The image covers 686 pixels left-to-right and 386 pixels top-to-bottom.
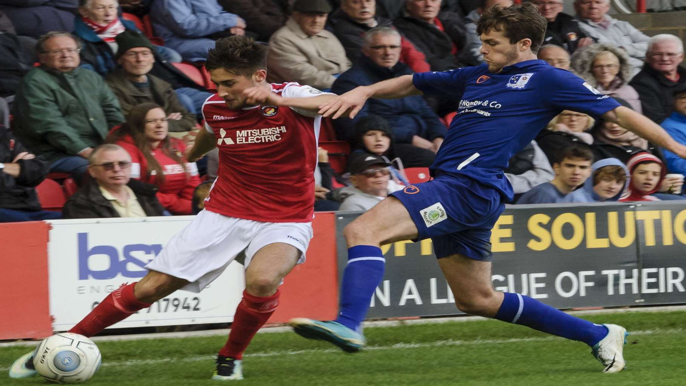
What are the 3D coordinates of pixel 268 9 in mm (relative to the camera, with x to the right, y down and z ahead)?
(-775, -1913, 19429)

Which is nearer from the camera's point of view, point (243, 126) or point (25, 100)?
point (243, 126)

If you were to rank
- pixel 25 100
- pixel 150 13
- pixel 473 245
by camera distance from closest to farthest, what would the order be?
pixel 473 245, pixel 25 100, pixel 150 13

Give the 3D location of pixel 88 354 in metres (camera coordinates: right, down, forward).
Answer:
(-1.29, 0.82, 9.41)

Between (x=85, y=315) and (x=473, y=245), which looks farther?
(x=85, y=315)

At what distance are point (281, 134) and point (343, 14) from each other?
33.3 ft

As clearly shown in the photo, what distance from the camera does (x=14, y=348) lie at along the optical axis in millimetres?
12327

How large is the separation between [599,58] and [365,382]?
9.48m

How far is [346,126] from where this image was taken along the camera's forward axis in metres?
16.9

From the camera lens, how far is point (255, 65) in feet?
29.5

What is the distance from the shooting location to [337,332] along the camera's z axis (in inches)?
299

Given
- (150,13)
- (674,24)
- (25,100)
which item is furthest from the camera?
(674,24)

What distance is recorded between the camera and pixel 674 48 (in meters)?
19.5

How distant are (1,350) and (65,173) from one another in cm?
288

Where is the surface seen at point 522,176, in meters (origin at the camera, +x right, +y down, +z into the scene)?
(1.58, -0.14, 16.42)

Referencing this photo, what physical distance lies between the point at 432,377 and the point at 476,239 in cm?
95

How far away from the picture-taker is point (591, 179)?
1570cm

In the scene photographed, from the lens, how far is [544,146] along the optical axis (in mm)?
17212

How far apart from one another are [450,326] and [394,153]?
3515 mm

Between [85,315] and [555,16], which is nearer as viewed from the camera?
[85,315]

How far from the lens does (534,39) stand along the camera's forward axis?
9.06m

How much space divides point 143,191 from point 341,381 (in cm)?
501

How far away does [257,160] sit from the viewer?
9.43m
